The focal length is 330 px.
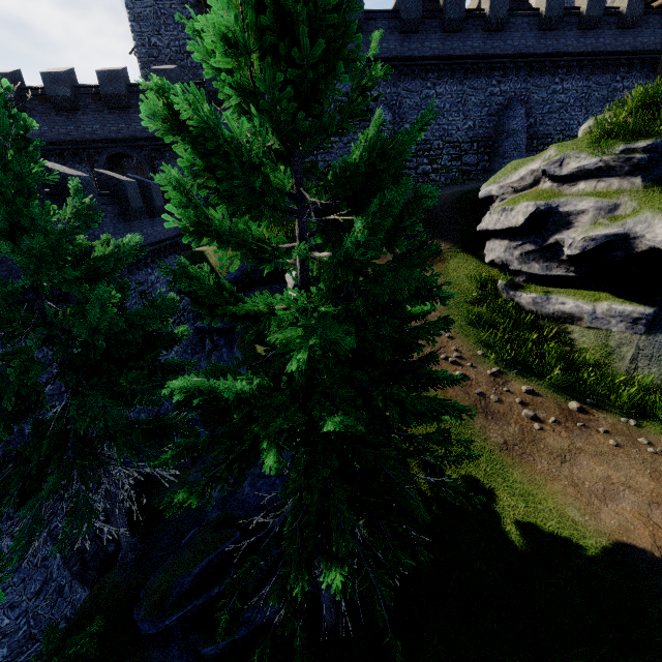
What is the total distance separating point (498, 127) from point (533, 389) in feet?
80.2

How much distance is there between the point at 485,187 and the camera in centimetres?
1374

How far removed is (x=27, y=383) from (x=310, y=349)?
7.25 m

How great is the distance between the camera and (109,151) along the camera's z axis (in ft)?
69.6

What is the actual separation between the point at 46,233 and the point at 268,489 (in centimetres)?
876

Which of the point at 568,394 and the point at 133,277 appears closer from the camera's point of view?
the point at 568,394

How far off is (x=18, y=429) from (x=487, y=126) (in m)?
32.6

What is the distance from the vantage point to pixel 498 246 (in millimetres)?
13508

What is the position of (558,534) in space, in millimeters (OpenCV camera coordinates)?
(4558, 4080, 6645)

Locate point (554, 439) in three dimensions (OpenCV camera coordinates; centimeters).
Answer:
(597, 288, 883)

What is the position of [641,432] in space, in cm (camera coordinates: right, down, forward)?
(850, 278, 905)

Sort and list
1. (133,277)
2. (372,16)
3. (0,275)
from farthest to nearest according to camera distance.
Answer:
(372,16)
(133,277)
(0,275)

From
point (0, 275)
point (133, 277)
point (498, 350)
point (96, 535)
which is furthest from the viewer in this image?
point (133, 277)

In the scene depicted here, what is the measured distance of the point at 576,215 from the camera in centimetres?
1080

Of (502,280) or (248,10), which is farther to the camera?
(502,280)

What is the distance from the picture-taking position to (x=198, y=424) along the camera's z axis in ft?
46.5

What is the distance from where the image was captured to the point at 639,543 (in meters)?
6.37

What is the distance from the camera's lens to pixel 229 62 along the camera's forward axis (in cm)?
349

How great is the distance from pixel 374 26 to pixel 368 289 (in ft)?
87.5

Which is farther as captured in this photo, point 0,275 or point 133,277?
point 133,277

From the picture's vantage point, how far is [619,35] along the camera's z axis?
24.0 meters

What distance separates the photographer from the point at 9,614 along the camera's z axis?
343 inches

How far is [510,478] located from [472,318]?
6.63 m
